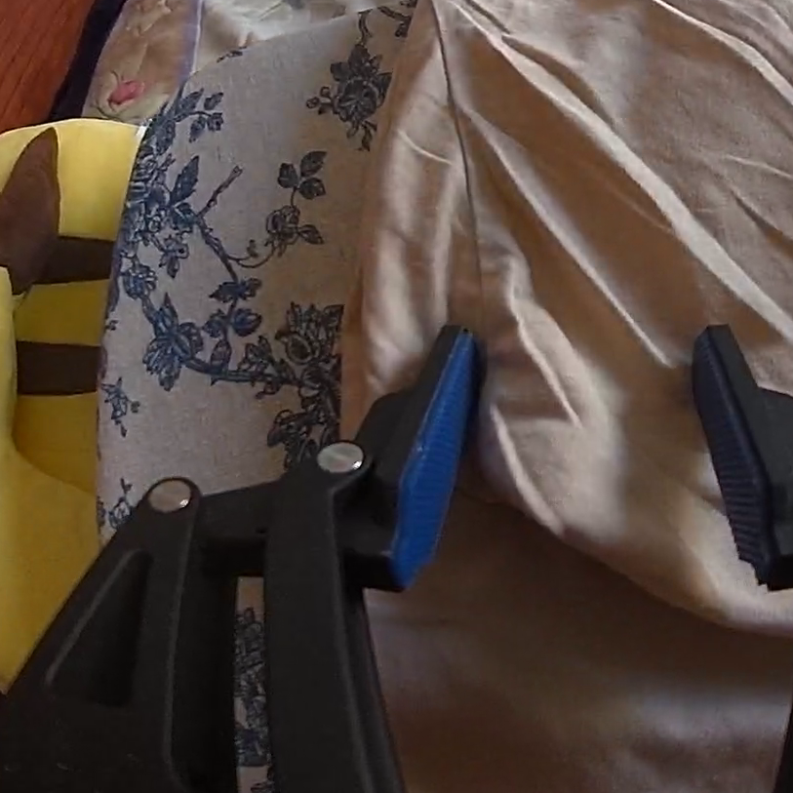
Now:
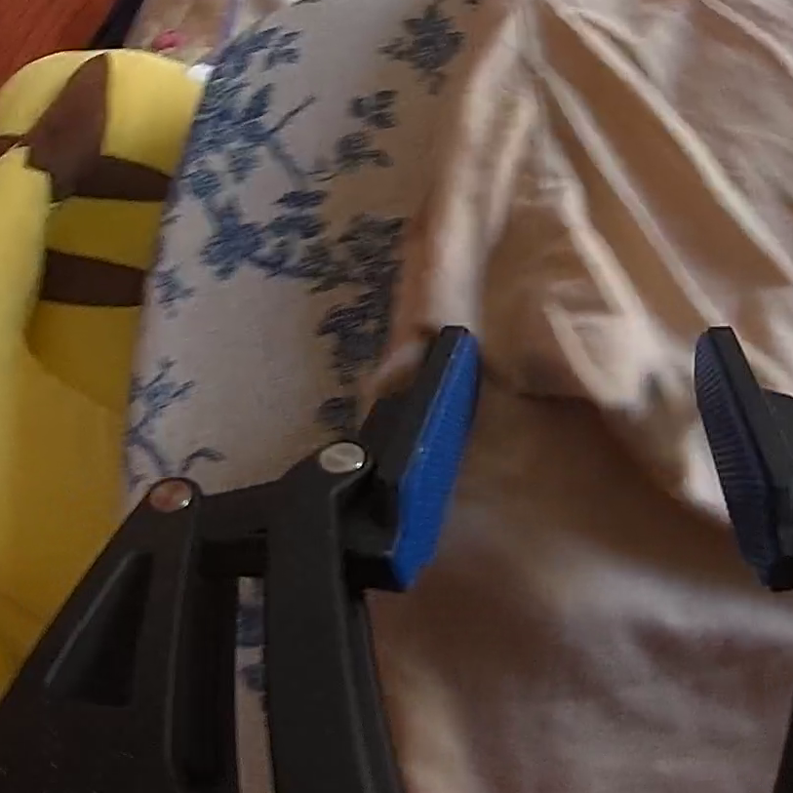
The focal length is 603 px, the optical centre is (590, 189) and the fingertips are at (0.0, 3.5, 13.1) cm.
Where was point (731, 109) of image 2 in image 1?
[696, 133]
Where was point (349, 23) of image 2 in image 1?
[272, 77]
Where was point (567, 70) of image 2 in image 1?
[500, 114]
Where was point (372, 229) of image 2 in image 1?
[309, 320]
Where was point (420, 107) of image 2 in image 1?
[352, 168]
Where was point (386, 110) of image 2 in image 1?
[315, 176]
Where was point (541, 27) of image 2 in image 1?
[469, 64]
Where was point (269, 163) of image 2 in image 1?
[200, 251]
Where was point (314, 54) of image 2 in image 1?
[238, 117]
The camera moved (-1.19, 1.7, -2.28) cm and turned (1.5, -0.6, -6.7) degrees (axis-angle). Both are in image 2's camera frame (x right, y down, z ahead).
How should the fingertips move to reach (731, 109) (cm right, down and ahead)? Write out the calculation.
Match in image 1: (696, 133)
Lens distortion: small
With the camera's turn undone = (696, 133) rotated by (-1.5, 0.6, 6.7) degrees = (707, 162)
Shift in y = 162 - 109 = 53 px
Pixels from centre = 162 - 189 = -27 px
Depth = (focal length * move down - pixels from centre * move ahead) / shift = (603 * 1.7 - (-27) * (-2.28)) / 53 = (1025.1 - 61.56) / 53 = 963.54 / 53 = 18.2 cm
Right of the camera = (x - centre x) * depth / focal length = (731 - 590) * 18.2 / 603 = 4.3 cm
Down from the camera = (y - centre y) * depth / focal length = (109 - 189) * 18.2 / 603 = -2.4 cm
From the fingertips = (right, down, depth) - fingertips = (4.3, -2.4, 18.2) - (0.0, 3.5, 13.1) = (4.3, -5.9, 5.1) cm
Between the fingers? no
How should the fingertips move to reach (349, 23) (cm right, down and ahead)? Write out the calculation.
Match in image 1: (272, 77)
Lens distortion: too large to triangulate
Depth by eye ~ 21.5 cm
Right of the camera ~ -9.4 cm
Down from the camera ~ -6.4 cm
From the fingertips = (right, down, depth) - fingertips = (-9.4, -6.4, 21.5) - (0.0, 3.5, 13.1) = (-9.4, -9.9, 8.4) cm
Between the fingers? no
